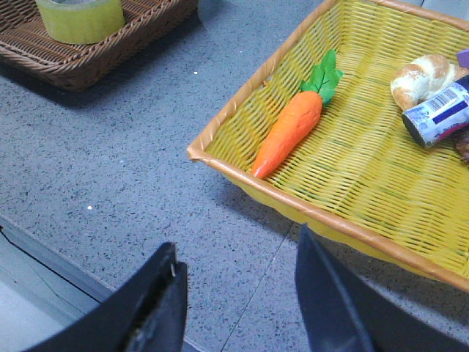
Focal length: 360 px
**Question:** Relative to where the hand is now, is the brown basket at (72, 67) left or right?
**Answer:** Left

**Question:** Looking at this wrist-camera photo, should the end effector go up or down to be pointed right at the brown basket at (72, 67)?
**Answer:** Up

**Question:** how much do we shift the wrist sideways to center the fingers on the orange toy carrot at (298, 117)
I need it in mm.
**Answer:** 66 mm to the right

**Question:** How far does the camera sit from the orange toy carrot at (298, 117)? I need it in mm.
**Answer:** About 384 mm

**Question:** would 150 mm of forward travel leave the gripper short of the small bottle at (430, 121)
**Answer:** Yes

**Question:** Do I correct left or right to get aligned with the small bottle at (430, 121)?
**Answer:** Right

